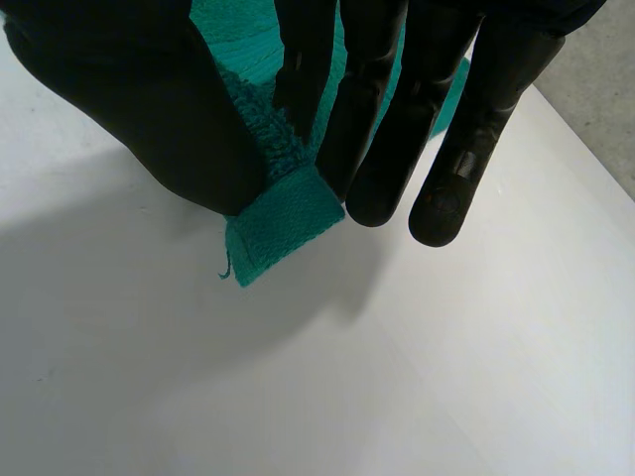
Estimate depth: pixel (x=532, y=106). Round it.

Approx. 0.50 m

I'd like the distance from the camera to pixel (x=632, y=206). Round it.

Approx. 0.51 m

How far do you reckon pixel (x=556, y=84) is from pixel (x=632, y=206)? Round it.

Approx. 0.19 m

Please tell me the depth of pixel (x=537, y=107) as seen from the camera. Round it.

Approx. 0.51 m

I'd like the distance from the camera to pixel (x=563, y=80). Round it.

Approx. 0.53 m

